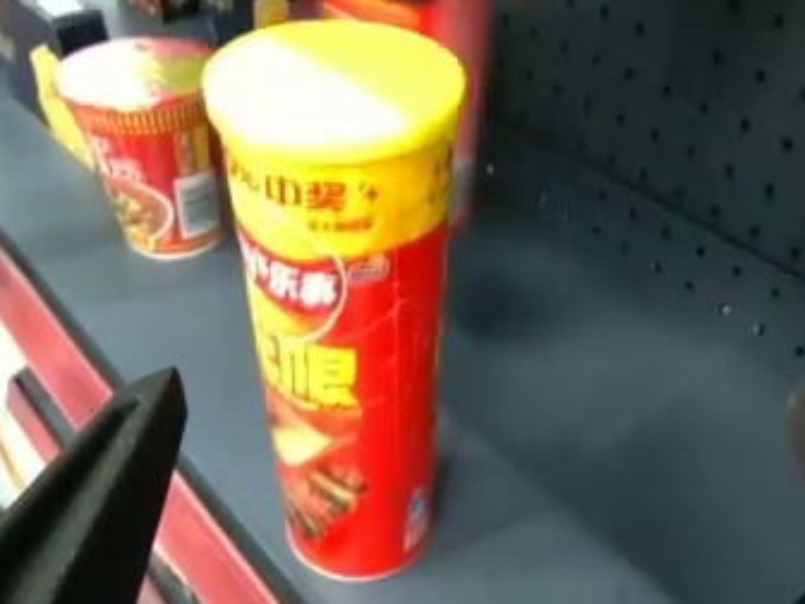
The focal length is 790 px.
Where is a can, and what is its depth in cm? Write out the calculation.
Pixel: (132, 77)
Edge pixels: (131, 38), (147, 256)
Size in pixels = sqrt((147 - 131)^2 + (256 - 38)^2) = 219 px
Actual size ≈ 12.8 cm
Distance from the camera = focal length * actual size / size in pixels = 790 * 12.8 / 219 = 46.2 cm
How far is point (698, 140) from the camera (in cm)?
43.1
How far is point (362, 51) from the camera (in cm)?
22.1
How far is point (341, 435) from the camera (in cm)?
28.0
